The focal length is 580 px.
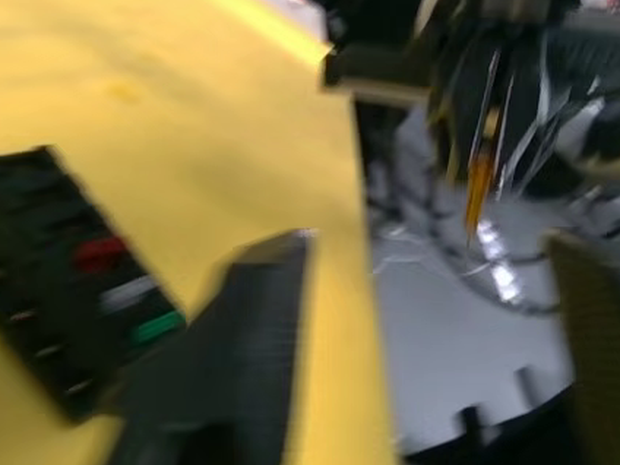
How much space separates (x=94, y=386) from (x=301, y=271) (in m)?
0.12

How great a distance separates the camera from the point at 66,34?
317 millimetres

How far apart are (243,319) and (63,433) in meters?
0.15

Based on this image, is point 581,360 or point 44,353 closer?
point 581,360

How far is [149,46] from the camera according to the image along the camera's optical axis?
36.3 cm

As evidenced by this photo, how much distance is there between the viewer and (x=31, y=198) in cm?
20.0

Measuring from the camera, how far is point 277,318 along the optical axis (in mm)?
75

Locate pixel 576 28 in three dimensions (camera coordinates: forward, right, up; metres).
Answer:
(0.162, 0.079, 0.061)

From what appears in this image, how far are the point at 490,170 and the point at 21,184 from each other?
15.2 cm

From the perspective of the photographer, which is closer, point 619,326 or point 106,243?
point 619,326

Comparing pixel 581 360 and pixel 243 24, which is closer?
pixel 581 360

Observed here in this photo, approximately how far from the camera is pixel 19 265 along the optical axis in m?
0.19

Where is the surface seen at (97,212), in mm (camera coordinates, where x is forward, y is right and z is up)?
(209, -73, 7)

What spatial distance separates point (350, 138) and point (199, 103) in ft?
0.49

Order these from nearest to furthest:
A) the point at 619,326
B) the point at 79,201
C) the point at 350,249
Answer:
1. the point at 619,326
2. the point at 79,201
3. the point at 350,249

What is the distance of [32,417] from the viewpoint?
189mm

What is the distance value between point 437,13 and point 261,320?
5.46 inches

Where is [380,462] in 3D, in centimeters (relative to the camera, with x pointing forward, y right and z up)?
(26.4, 3.2, -10.4)

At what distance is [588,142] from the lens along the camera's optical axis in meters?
0.35

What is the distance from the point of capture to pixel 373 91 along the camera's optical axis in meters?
0.20

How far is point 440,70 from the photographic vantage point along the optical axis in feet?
0.57

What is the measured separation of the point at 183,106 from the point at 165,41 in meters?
0.06

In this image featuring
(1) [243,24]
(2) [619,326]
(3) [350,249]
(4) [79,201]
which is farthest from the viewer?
(1) [243,24]
